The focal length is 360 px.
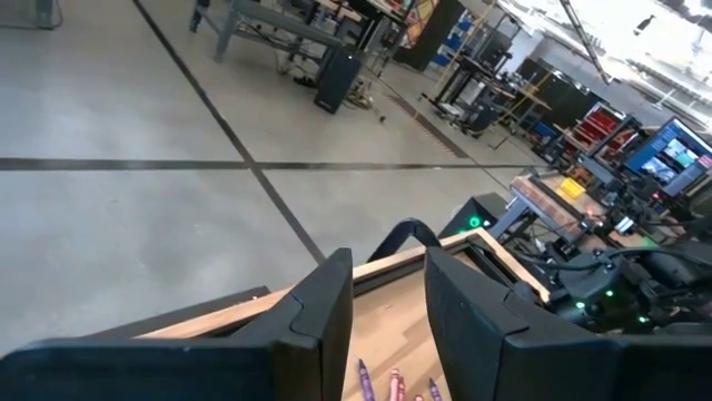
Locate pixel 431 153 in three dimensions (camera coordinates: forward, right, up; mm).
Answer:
(4303, 868, 602)

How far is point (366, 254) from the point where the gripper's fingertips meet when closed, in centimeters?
201.2

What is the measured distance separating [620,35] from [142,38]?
5435 mm

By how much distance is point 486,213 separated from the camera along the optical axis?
7.144 ft

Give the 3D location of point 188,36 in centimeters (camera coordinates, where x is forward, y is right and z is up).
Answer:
(322.6, -153.1, 151.0)

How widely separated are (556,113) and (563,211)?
455.0 cm

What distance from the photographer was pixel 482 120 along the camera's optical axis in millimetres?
5787

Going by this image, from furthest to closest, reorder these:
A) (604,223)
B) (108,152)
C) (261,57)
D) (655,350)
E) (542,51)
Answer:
(542,51) → (261,57) → (108,152) → (604,223) → (655,350)

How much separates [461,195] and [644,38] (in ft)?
10.759

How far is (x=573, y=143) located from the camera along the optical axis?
5048 millimetres

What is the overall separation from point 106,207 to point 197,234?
357 mm

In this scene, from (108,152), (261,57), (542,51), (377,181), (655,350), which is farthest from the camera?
(542,51)

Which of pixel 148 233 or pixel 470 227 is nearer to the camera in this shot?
pixel 148 233

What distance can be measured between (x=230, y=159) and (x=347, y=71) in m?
1.782

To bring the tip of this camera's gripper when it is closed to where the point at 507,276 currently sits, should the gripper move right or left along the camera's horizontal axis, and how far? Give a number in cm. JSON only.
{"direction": "right", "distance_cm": 30.4}

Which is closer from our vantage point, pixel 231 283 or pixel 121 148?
pixel 231 283

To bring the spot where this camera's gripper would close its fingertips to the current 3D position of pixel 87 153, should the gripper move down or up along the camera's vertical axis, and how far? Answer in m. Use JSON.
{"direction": "up", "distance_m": 0.245}

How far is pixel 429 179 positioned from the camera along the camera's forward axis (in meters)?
3.638

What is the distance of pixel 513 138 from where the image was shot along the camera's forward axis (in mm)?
5977

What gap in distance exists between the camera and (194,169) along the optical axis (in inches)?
74.51

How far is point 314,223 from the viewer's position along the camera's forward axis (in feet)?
6.822

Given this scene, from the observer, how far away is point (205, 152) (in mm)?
2058

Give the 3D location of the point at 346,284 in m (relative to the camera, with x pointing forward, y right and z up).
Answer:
(0.082, -0.003, -0.018)

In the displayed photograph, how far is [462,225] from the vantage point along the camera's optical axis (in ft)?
7.568

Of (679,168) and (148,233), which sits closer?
(148,233)

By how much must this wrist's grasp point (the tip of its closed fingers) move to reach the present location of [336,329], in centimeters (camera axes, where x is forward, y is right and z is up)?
(-3.7, -1.4, -0.6)

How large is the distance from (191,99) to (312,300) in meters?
2.704
